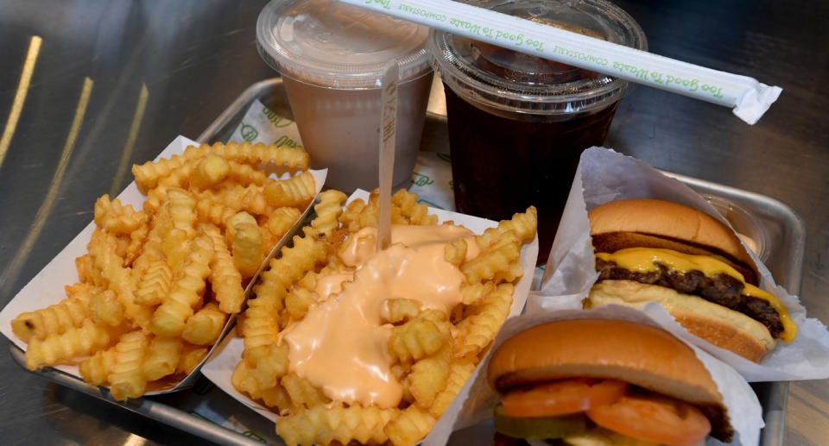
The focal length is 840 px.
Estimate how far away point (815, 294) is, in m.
0.486
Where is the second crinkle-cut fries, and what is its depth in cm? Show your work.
Location: (167, 266)
Edge pixels: (30, 367), (289, 147)
Span in pixels = √((289 − 30)² + (367 − 147)²) = 340 px
Real span ≈ 16.2 cm
Depth = focal length × real span ÷ span in pixels = 840 × 16.2 ÷ 340 = 40.0 cm
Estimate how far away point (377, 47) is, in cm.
46.4
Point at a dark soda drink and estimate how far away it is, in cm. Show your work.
Location: (518, 161)
Edge pixels: (452, 161), (603, 142)
Span in pixels = √((603 − 452)² + (161 − 142)²) = 152 px
Real span ≈ 7.9 cm
Depth = focal length × real span ÷ span in pixels = 840 × 7.9 ÷ 152 = 43.7 cm
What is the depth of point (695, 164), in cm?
59.5
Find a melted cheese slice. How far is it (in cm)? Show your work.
Location: (701, 265)
Edge pixels: (596, 253), (796, 325)
Span in pixels = √((796 − 596)² + (325 − 253)²) = 213 px
Real span ≈ 9.3 cm
Depth = focal length × real span ÷ span in pixels = 840 × 9.3 ÷ 213 = 36.7 cm
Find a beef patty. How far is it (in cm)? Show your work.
Location: (699, 288)
Edge pixels: (596, 260), (779, 316)
Span in pixels = √((779 − 596)² + (316 − 260)²) = 191 px
Real span ≈ 8.2 cm
Depth = focal length × real span ÷ span in pixels = 840 × 8.2 ÷ 191 = 36.1 cm
